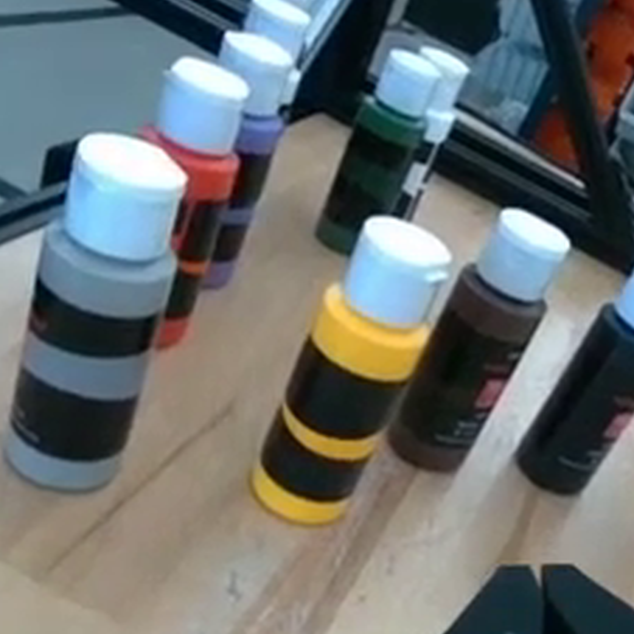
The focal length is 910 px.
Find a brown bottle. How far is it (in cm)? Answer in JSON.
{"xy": [492, 312], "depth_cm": 31.0}
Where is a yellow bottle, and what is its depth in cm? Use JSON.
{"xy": [368, 338], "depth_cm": 25.7}
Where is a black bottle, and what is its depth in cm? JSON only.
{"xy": [624, 354], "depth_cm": 34.0}
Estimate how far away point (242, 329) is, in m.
0.37
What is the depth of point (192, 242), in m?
0.31
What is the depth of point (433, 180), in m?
0.61
